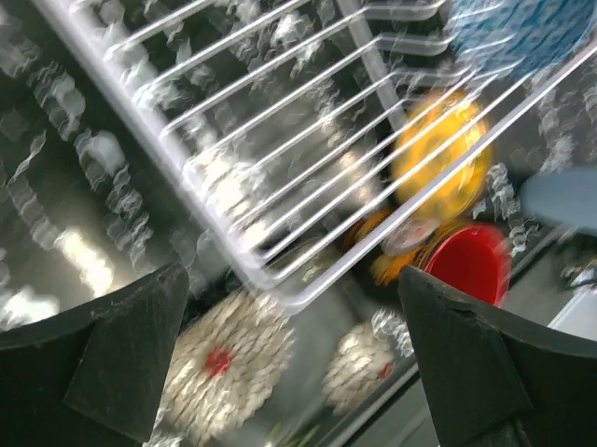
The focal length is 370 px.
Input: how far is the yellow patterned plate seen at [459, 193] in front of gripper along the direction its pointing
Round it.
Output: 23 cm.
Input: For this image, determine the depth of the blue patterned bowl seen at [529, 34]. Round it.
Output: 32 cm.
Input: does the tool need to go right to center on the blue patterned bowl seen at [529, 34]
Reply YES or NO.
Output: YES.
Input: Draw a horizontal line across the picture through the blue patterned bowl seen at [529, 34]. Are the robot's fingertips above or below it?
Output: Below.
